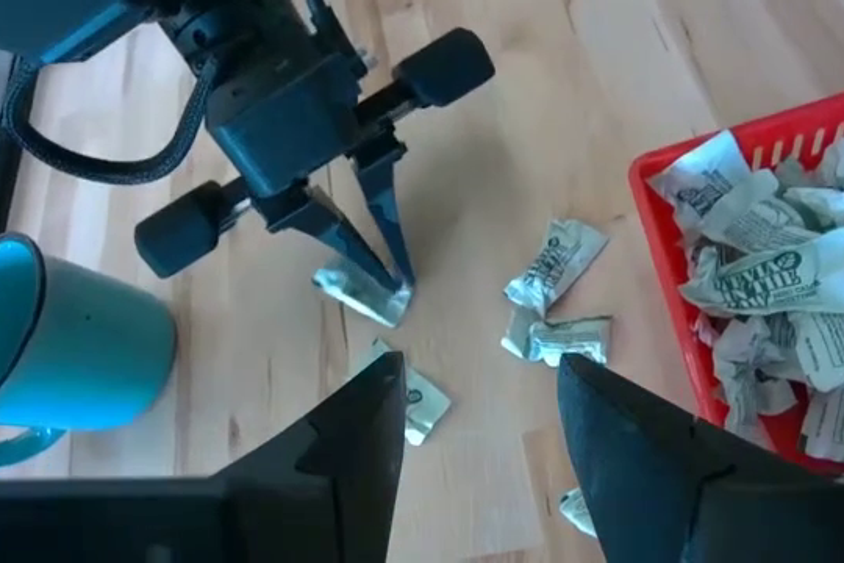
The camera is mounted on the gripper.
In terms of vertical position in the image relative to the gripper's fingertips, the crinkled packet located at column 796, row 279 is further up.
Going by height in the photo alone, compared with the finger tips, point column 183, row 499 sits lower.
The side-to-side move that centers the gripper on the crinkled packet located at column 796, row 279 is 11 cm to the right.
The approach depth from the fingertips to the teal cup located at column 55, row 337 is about 14 cm.
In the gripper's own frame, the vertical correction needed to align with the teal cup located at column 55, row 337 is 6 cm down.
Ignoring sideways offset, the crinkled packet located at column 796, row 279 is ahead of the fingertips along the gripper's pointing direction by 7 cm.
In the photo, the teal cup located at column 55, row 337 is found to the left of the gripper.
